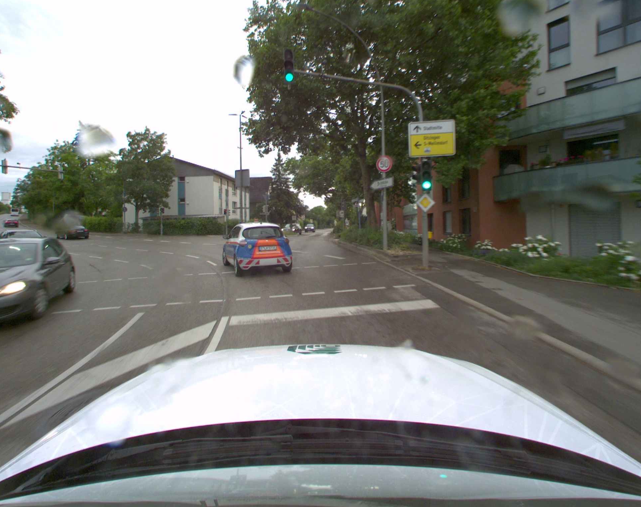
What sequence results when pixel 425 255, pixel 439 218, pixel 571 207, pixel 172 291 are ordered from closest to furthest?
pixel 172 291 → pixel 425 255 → pixel 571 207 → pixel 439 218

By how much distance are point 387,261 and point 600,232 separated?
11.0m

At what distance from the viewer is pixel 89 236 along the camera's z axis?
31236mm

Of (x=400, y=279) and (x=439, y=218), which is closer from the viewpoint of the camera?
(x=400, y=279)

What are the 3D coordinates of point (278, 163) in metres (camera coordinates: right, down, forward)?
(-8.57, -17.81, 63.52)

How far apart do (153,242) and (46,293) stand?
63.4ft

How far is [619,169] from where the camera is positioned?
1251cm

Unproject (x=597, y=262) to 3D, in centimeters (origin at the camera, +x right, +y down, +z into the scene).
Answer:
(731, 19, 890)

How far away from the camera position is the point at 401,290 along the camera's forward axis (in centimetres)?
691

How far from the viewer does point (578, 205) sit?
15.4 m

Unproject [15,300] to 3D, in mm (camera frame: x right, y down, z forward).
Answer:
(-5294, 794, 5520)

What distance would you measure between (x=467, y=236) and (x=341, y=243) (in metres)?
7.17

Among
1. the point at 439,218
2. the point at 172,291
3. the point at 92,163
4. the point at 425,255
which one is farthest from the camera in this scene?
the point at 92,163

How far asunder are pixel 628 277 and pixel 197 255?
14.8 meters

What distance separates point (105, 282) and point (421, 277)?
28.8 ft

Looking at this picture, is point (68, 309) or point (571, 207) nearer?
point (68, 309)

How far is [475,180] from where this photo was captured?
17.2 metres

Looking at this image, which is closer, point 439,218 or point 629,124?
point 629,124

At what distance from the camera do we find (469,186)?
61.6ft

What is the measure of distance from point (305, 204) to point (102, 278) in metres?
56.6

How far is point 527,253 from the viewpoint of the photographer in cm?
1036

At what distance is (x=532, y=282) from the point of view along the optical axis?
282 inches

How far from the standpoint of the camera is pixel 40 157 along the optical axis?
55810 mm
